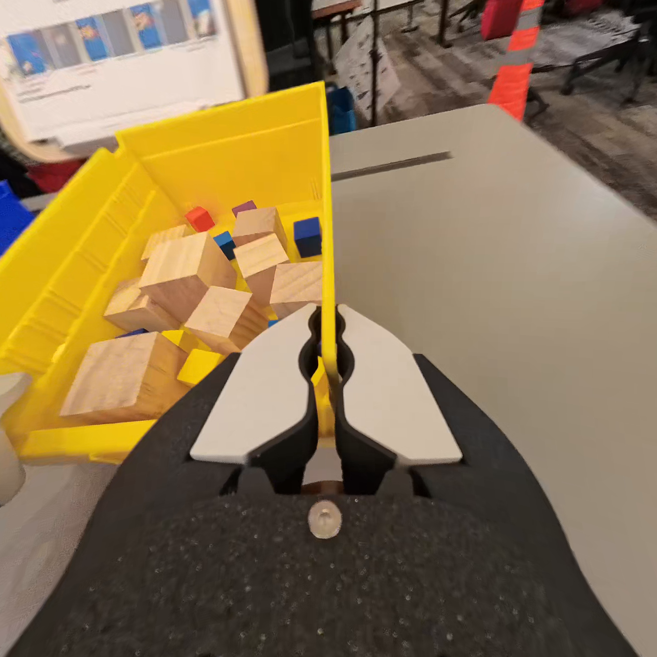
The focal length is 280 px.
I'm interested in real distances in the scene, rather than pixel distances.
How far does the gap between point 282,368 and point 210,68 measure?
40.8 centimetres

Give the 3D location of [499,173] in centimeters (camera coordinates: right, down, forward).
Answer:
(23.8, -21.6, 38.4)

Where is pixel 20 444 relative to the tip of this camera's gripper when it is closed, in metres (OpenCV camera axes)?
(-0.176, 0.076, 0.014)

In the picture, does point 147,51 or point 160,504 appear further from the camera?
point 147,51

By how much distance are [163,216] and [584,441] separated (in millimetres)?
428

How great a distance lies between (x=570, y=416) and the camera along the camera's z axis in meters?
0.198

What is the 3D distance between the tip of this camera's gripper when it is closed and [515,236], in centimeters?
28.6

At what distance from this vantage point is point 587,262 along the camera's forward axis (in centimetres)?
27.5

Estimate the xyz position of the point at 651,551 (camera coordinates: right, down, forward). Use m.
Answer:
(0.180, 0.124, 0.153)

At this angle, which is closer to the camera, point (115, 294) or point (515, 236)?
point (115, 294)

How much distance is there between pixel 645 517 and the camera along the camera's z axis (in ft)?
0.531

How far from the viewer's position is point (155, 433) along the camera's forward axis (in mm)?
68

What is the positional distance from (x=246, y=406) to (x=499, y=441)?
0.212 feet

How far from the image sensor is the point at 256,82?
0.324 meters

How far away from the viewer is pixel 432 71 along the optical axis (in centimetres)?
267.4

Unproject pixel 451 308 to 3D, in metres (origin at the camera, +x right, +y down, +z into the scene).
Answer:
(0.120, -0.020, 0.269)

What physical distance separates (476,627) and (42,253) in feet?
0.942

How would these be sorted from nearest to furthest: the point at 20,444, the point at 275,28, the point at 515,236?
the point at 20,444 → the point at 515,236 → the point at 275,28

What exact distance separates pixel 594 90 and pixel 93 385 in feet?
10.383

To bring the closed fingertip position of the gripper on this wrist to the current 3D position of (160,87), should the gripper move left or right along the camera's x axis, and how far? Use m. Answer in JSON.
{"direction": "left", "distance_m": 0.197}

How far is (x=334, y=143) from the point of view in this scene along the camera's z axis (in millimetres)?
525

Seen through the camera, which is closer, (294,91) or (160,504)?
(160,504)

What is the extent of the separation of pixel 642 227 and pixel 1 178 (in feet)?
5.865

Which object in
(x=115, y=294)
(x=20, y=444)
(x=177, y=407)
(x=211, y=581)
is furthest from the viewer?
(x=115, y=294)

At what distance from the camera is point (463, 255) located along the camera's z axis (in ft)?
1.007

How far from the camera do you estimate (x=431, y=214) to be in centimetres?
35.7

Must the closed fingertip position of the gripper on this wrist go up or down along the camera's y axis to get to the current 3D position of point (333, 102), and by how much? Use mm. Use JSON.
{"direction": "up", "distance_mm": 1553}
